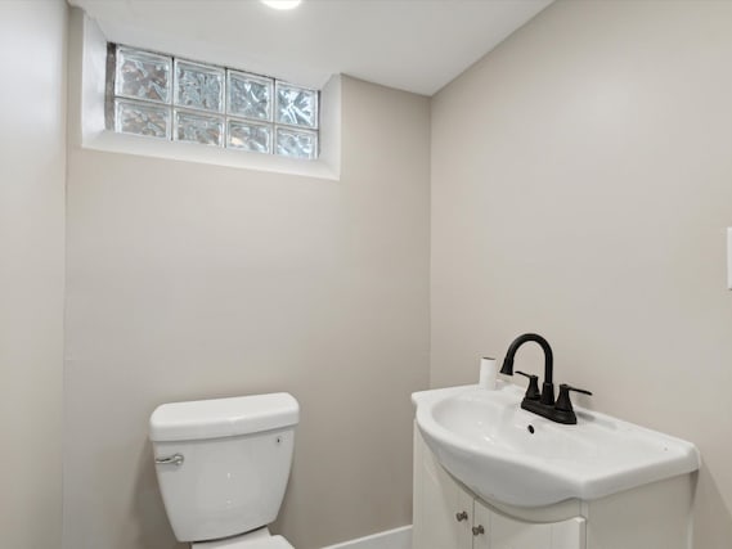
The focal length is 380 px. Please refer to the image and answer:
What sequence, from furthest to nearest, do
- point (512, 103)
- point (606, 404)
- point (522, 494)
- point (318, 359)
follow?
point (318, 359)
point (512, 103)
point (606, 404)
point (522, 494)

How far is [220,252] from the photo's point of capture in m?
1.50

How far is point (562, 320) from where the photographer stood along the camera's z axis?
119 centimetres

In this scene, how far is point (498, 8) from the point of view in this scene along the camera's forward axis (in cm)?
126

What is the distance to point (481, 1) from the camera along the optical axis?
123cm

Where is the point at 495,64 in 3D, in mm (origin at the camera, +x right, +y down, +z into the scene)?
(507, -818, 1472)

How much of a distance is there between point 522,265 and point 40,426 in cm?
159

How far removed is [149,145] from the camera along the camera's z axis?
146cm

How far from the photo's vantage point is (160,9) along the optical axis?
129cm

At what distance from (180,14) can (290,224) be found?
81 centimetres

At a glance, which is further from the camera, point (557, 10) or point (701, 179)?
point (557, 10)

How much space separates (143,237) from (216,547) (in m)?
1.09

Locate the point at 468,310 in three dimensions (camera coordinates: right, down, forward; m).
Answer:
(0.44, 0.15, 1.60)

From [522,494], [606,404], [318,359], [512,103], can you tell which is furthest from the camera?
[318,359]

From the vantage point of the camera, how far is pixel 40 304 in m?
1.11

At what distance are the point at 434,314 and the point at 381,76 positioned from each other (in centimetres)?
112

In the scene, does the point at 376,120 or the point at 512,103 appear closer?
the point at 512,103

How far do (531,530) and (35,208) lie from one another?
1.51 m

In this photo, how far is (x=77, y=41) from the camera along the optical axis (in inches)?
51.6

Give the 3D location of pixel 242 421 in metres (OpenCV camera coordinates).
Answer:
(-0.42, 0.49, 1.28)

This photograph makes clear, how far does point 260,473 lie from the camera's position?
132 cm

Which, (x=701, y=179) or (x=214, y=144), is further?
(x=214, y=144)

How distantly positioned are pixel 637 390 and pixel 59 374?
1749 millimetres
